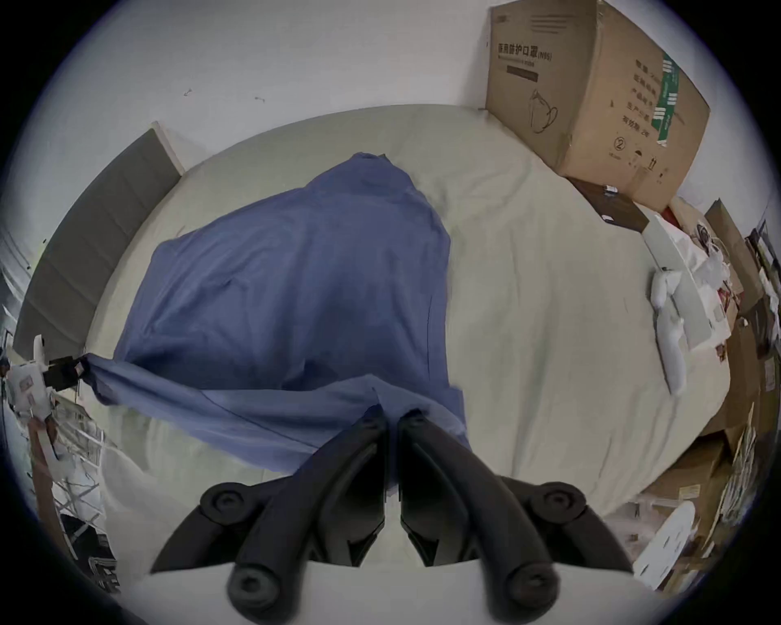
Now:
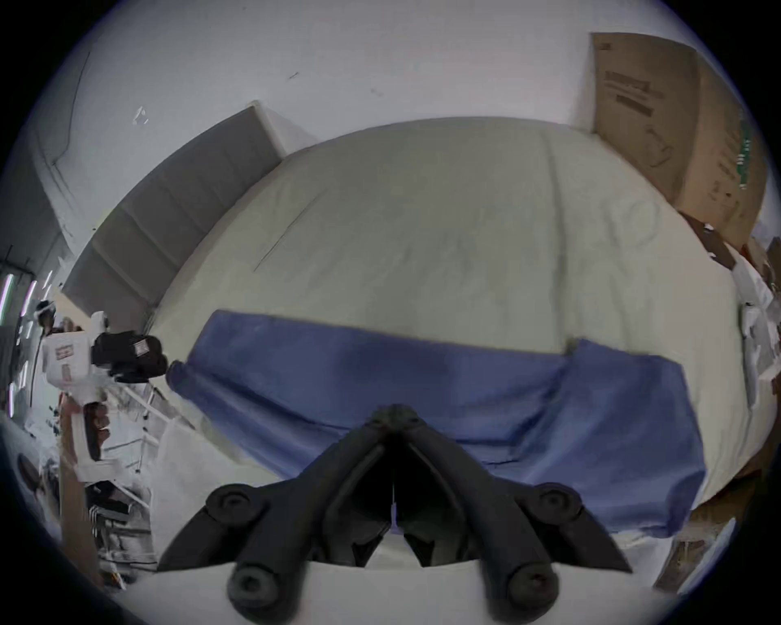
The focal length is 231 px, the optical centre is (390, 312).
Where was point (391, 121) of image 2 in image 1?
[276, 127]
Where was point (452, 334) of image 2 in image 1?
[229, 349]
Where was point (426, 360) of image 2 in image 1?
[212, 371]
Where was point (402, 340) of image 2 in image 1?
[202, 357]
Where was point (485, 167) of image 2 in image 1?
[317, 173]
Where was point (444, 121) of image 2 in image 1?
[319, 122]
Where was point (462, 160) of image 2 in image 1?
[302, 169]
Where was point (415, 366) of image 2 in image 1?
[207, 376]
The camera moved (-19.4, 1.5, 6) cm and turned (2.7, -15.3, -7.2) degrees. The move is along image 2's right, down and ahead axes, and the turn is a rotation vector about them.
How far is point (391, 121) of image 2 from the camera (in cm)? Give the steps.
Same point in image 1: (276, 127)
Lens distortion: too large to triangulate
Estimated depth ≈ 78.7 cm
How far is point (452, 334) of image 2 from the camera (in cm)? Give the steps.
Same point in image 1: (229, 349)
Lens distortion: too large to triangulate
Estimated depth ≈ 22.0 cm
